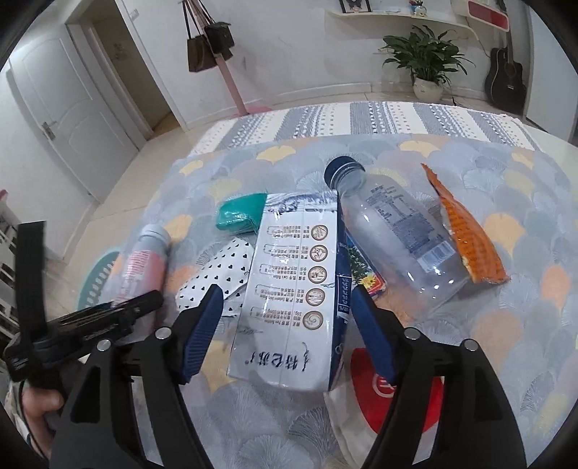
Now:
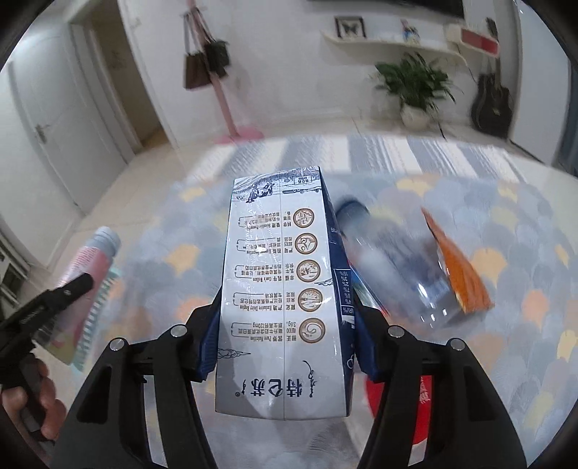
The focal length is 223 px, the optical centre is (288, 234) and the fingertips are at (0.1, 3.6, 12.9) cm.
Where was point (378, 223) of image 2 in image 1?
[376, 182]
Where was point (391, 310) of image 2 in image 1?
[388, 277]
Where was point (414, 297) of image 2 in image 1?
[414, 263]
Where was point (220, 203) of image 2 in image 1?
[217, 173]
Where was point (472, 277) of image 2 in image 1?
[484, 243]
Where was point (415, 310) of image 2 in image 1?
[416, 280]
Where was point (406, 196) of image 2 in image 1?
[410, 157]
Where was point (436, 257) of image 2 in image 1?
[440, 217]
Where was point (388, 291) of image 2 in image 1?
[385, 257]
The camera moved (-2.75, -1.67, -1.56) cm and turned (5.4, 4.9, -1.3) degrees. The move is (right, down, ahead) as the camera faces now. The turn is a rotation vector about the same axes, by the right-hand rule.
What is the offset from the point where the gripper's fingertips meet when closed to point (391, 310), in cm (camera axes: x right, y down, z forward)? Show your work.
In image 1: (388, 277)
Lens distortion: too large to triangulate
Estimated depth ≈ 15.7 cm
Right of the camera ≈ 8.2 cm
Down from the camera ≈ 6.0 cm
From the fingertips = (right, down, depth) - fingertips = (8.2, 6.0, 15.7) - (0.1, 3.6, 12.9) = (8.1, 2.4, 2.8) cm
If I closed now, would that point be between the fingertips? no
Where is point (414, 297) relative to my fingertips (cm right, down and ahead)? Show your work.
In image 1: (414, 263)
Lens distortion: too large to triangulate
Estimated depth ≈ 14.2 cm
Right of the camera ≈ 9.4 cm
Down from the camera ≈ 4.7 cm
From the fingertips = (right, down, depth) - fingertips = (9.4, 4.7, 14.2) - (0.1, 3.6, 12.9) = (9.3, 1.1, 1.3) cm
If I closed now, would that point be between the fingertips? no
